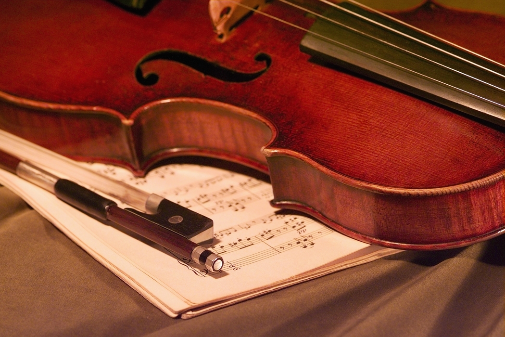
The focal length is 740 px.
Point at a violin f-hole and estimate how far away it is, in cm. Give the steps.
Pixel: (198, 67)
Endpoints: (137, 65), (267, 69)
Apparent size = sqrt((267 - 137)^2 + (69 - 65)^2) = 130 px
Actual size ≈ 7.0 cm
Depth = focal length * actual size / apparent size = 740 * 7.0 / 130 = 39.8 cm
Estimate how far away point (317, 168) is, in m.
0.330
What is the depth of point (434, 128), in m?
0.332
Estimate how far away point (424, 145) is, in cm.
32.7
